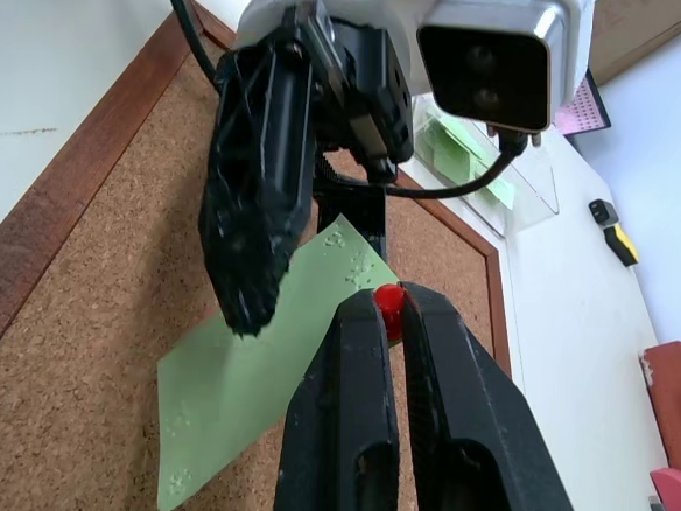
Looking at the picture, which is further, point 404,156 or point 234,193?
point 404,156

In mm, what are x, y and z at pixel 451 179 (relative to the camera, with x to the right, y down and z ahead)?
(98, -67, 403)

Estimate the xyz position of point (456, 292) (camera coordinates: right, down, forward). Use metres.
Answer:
(0.081, 0.026, 0.321)

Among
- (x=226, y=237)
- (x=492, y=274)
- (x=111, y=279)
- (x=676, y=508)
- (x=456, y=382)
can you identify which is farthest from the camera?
(x=676, y=508)

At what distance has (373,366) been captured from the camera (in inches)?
2.71

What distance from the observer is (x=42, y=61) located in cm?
18.4

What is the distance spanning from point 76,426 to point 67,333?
0.028m

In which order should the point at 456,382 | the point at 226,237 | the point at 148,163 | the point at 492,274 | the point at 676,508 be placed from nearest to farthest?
the point at 456,382 → the point at 226,237 → the point at 148,163 → the point at 492,274 → the point at 676,508

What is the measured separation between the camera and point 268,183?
0.344 feet

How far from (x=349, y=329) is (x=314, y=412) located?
16mm

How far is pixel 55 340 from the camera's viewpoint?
139mm

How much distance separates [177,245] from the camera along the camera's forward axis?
18.2 cm

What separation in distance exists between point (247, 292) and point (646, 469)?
51.4 cm

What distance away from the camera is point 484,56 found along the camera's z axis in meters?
0.132

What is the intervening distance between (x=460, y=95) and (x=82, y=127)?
13.9 cm

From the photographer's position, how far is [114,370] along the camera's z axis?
0.481 feet

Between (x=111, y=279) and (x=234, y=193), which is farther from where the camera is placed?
(x=111, y=279)

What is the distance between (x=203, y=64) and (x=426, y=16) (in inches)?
5.23

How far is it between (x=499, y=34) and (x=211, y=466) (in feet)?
0.464

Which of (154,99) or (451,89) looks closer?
(451,89)

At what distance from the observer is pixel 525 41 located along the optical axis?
121 mm

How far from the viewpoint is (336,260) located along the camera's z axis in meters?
0.143

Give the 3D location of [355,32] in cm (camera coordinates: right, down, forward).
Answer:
(0.4, -6.8, 14.0)
